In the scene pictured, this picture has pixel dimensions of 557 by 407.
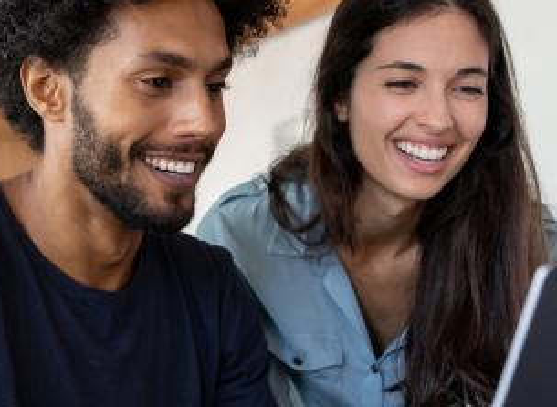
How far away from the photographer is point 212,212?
6.95ft

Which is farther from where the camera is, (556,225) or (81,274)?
(556,225)

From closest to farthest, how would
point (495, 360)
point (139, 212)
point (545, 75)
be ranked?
point (139, 212)
point (495, 360)
point (545, 75)

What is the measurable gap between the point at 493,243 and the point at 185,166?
605 millimetres

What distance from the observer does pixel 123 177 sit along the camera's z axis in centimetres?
157

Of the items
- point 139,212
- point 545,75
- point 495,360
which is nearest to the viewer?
point 139,212

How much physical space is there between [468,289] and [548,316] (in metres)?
1.28

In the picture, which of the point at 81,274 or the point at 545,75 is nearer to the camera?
the point at 81,274

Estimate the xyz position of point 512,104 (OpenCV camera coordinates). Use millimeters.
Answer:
(340, -143, 2137)

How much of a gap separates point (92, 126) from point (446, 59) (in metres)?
0.66

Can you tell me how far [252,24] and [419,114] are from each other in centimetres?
27

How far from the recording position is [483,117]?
2.08 meters

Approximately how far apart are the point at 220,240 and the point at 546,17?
3.02 m

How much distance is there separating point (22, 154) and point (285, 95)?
2.27 m

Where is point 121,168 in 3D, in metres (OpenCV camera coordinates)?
(-0.17, -0.04, 1.58)

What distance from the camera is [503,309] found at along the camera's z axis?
199 centimetres

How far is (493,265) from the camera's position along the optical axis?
2025 millimetres

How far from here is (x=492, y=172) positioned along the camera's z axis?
2.11 m

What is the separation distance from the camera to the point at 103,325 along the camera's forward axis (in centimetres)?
153

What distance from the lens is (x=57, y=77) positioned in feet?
5.46

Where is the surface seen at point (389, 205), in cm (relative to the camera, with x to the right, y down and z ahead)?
(16, 0, 206)

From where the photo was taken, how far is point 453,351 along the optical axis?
77.4 inches

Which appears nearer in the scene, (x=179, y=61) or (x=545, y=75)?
(x=179, y=61)
